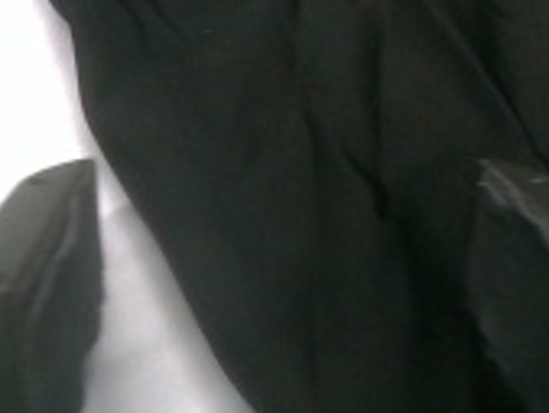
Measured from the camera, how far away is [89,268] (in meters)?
0.09

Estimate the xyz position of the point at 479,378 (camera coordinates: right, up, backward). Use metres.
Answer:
(0.025, -0.021, -0.089)

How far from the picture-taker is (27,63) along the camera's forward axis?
0.387 feet

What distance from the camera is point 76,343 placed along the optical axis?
81 mm

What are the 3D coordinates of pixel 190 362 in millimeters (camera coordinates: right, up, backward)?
(-13, -23, -104)

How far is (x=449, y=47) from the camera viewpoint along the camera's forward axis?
0.13m

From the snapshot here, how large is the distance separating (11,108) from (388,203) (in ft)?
0.21

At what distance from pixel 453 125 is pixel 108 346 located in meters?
0.06

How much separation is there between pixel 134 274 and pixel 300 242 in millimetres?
29

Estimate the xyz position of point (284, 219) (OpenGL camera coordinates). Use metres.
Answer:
(0.001, -0.002, -0.095)

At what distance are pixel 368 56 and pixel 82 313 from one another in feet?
0.21

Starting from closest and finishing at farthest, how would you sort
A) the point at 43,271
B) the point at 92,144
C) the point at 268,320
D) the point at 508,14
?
the point at 43,271
the point at 268,320
the point at 92,144
the point at 508,14

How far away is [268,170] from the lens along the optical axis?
0.10m

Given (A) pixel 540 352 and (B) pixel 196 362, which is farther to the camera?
(B) pixel 196 362

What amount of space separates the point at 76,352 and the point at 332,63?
0.202 ft

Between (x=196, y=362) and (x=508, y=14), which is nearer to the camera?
(x=196, y=362)

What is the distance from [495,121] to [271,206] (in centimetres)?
4.2

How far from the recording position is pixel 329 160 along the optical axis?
0.332ft

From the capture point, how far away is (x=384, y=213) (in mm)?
99

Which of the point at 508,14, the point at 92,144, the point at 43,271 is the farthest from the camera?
the point at 508,14

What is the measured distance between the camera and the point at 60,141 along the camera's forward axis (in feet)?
0.37

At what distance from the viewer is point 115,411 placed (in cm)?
10.0

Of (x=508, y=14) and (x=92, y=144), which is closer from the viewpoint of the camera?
(x=92, y=144)
